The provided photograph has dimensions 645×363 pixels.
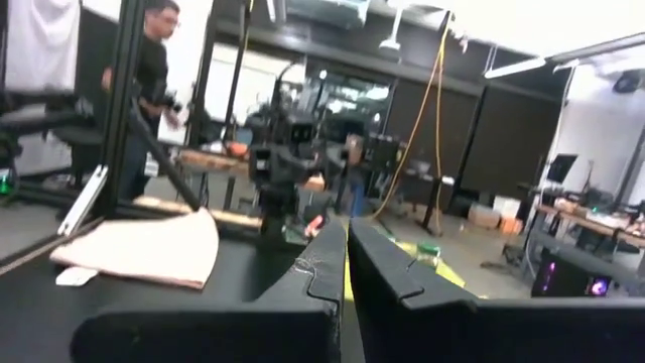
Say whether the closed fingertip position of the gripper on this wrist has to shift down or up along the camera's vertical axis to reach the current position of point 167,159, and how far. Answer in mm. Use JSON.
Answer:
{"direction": "up", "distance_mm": 66}

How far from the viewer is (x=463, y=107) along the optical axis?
416.1cm

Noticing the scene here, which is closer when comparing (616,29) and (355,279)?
(355,279)

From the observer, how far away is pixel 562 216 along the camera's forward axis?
10.618ft

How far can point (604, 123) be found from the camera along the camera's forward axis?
394.7 centimetres

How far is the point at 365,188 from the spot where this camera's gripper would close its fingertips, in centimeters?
398.4

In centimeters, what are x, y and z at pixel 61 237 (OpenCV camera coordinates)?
(-45.7, 10.0, 57.4)

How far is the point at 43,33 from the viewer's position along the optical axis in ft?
8.196

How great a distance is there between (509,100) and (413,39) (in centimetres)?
140.4

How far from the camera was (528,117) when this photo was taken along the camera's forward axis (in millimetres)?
4068

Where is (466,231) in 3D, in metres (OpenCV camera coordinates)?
(2.209, 0.774, 5.020)

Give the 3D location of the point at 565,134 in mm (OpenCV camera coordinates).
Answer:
(3004, -566, 4009)

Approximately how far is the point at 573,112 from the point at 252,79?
3861 mm

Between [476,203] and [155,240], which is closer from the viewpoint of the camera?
[155,240]

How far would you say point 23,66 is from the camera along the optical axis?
2.422 meters

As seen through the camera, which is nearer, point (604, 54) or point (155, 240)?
point (155, 240)

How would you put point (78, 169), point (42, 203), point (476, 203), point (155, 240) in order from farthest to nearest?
point (476, 203) → point (78, 169) → point (42, 203) → point (155, 240)

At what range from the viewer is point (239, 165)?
65.74 inches

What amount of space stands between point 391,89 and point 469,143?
1.206 meters

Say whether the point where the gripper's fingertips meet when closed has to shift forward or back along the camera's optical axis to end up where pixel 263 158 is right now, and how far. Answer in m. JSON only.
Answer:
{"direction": "forward", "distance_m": 0.446}

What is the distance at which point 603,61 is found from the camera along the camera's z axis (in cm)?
383.6

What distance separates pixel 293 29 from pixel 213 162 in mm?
2928

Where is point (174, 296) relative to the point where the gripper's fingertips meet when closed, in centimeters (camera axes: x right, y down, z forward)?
(-22.4, 15.0, 36.7)

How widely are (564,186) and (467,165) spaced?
107.8cm

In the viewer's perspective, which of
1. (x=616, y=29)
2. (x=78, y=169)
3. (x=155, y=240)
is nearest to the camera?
(x=155, y=240)

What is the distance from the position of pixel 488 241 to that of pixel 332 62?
10.833 feet

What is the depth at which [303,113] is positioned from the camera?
62.8 cm
